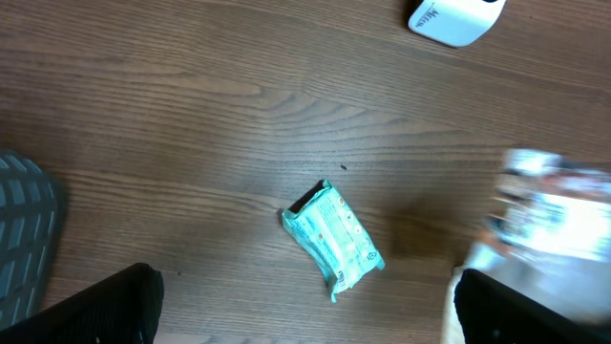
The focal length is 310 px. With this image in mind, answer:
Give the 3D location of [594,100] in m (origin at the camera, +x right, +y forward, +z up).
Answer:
(0.421, 0.451, 0.106)

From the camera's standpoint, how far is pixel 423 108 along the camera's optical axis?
396 mm

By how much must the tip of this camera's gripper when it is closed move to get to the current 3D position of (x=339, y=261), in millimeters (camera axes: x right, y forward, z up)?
(36, 248, -64)

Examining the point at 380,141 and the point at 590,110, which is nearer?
the point at 380,141

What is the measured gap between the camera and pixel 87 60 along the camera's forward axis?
0.320 metres

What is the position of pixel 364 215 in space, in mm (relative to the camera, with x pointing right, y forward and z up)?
(69, 378, -51)

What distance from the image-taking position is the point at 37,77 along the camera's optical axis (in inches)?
12.25

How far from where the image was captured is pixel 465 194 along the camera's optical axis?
0.406 m

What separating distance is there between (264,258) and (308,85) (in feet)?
0.680

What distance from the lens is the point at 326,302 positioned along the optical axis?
368 millimetres

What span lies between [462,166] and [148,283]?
1.325 feet

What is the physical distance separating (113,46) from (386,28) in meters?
0.314

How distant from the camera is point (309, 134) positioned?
366 mm

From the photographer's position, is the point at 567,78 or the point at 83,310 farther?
the point at 567,78

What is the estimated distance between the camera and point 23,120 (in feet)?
1.011

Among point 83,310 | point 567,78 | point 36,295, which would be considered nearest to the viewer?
point 83,310

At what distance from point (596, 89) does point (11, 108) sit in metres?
0.737

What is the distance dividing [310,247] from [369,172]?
0.116m

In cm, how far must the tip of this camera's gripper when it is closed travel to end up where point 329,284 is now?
28.5

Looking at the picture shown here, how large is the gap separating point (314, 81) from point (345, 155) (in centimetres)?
9.5

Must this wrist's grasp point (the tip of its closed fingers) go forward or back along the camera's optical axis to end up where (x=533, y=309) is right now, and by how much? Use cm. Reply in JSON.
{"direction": "back", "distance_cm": 2.7}

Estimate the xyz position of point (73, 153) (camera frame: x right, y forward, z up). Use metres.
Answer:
(-0.242, 0.316, 0.020)

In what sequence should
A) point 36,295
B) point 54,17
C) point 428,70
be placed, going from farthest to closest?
point 428,70 > point 54,17 > point 36,295

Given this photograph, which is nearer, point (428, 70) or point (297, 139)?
point (297, 139)

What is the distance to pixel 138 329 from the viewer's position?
0.287 feet

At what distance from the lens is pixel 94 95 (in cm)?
32.1

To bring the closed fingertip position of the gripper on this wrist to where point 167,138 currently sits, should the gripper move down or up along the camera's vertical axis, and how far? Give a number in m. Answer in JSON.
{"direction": "up", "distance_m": 0.072}
